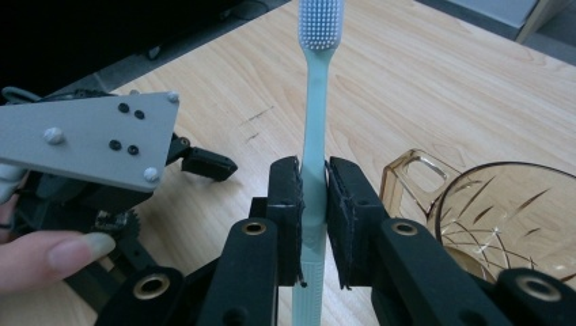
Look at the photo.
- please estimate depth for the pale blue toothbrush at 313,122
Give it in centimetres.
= 10.4
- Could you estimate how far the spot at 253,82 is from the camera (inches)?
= 12.7
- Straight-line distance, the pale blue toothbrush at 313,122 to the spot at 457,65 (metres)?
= 0.285
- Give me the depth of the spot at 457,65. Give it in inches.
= 12.3
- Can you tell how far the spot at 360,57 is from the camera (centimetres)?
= 33.3
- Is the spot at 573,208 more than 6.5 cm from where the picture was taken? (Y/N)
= Y
